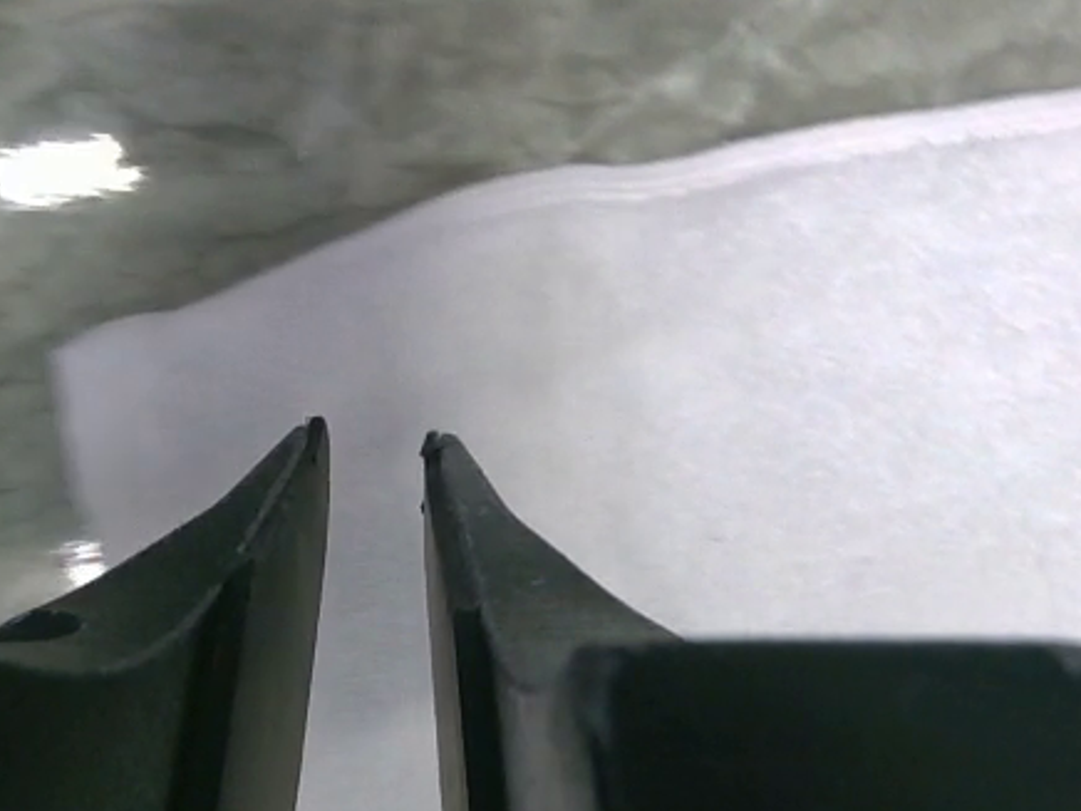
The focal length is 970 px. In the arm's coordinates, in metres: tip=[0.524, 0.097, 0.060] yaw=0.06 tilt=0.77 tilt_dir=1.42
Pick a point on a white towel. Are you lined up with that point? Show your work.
White towel: at (866, 378)
Going straight down, the gripper lands at: (341, 399)
Offset right in the picture ≈ 0.116 m
Offset up in the picture ≈ 0.001 m
Picture right, in the arm's axes = (cos(yaw), sin(yaw)) = (cos(0.06), sin(0.06)) = (0.998, 0.060)
Picture up, in the arm's axes = (-sin(yaw), cos(yaw)) = (-0.060, 0.998)
Move = offset right × picture right + offset up × picture up = 0.116 × (0.998, 0.060) + 0.001 × (-0.060, 0.998) = (0.116, 0.008) m
Target = tip + move = (0.524, 0.097) + (0.116, 0.008) = (0.640, 0.105) m
Length of the move = √(0.116² + 0.008²) = 0.116 m
Lined up (within 0.02 m)? 0.116 ≥ 0.02, so no
